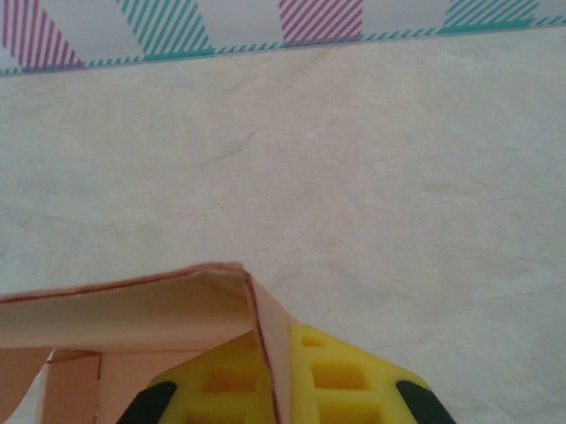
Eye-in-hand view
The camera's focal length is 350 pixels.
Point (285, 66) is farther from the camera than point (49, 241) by 0.067 m.
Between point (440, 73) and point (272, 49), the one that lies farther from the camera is point (272, 49).
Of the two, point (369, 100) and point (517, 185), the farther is point (369, 100).
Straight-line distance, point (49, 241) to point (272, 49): 0.297 m.
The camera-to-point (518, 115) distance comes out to 0.295 m.
